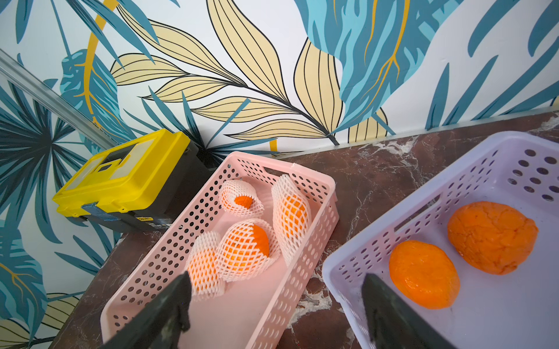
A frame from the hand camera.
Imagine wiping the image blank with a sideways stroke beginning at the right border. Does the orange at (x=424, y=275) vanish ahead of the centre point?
yes
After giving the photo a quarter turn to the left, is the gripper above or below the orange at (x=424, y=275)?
below
